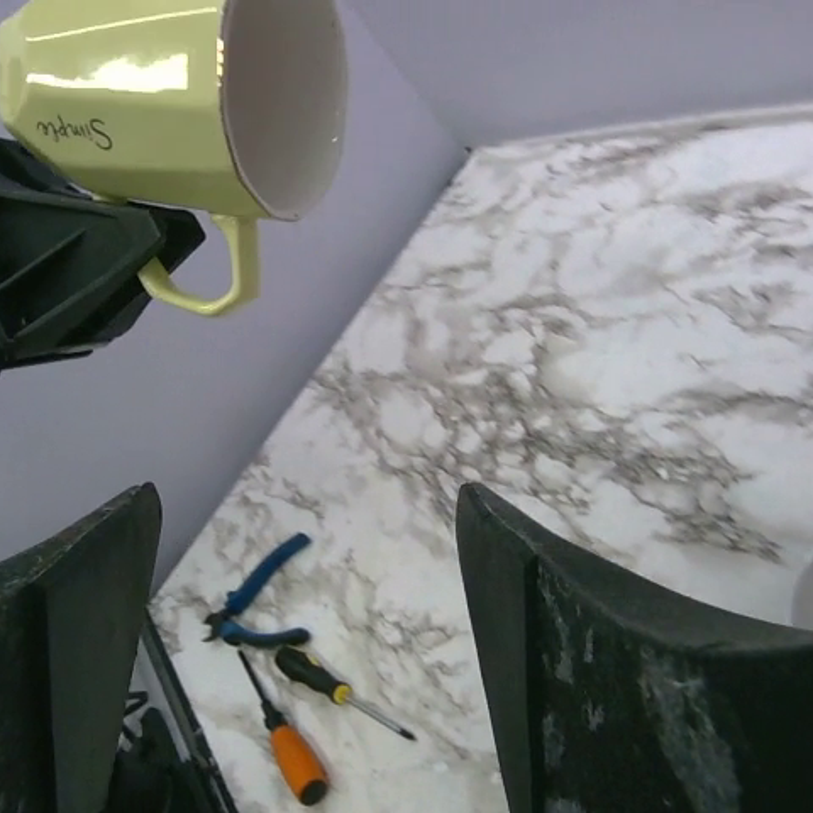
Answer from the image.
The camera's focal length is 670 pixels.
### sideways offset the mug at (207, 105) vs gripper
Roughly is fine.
left by 1 inch

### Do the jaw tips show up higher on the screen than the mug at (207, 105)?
no

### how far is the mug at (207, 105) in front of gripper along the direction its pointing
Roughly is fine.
4 inches

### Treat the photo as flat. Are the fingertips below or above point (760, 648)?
above

